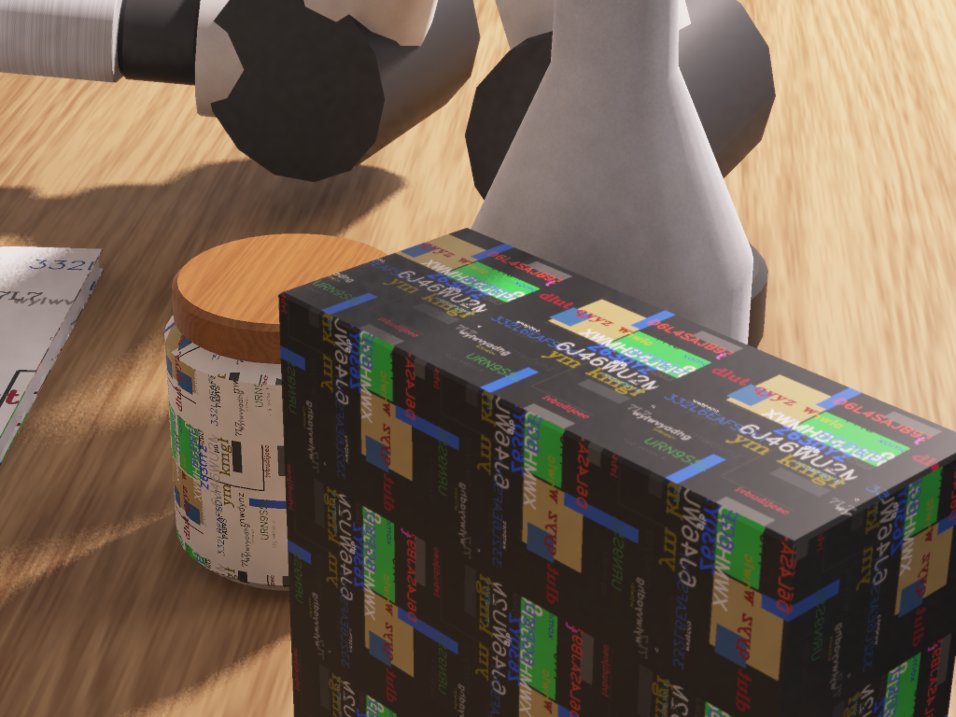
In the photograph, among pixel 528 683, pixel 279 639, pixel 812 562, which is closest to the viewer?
pixel 812 562

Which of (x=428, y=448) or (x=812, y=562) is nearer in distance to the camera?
(x=812, y=562)

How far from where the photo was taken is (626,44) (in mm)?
514

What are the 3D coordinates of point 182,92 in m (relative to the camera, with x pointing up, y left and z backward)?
(0.155, 0.172, -1.235)

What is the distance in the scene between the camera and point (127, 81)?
125.3cm

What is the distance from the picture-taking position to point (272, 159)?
1043mm

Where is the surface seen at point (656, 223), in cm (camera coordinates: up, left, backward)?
(3.3, -4.4, -52.1)

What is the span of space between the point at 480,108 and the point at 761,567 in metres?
0.511

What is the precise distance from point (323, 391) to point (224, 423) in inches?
10.08

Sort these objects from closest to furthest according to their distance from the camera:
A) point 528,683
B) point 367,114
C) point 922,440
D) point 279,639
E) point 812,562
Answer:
point 812,562 → point 922,440 → point 528,683 → point 279,639 → point 367,114

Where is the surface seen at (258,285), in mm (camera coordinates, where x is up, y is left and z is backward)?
(25, 76, -733)

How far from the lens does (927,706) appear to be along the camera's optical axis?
1.414 feet

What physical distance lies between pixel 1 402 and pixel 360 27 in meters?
0.261

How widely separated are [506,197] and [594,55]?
0.044m

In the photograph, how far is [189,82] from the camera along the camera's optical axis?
1.058 meters

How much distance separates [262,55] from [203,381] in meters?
0.340

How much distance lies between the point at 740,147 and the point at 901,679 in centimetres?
51.2

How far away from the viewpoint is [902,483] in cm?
39.6

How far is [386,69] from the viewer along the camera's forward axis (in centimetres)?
100.4

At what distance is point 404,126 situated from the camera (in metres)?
1.054

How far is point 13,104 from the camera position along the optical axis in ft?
3.988

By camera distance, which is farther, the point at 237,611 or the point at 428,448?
the point at 237,611
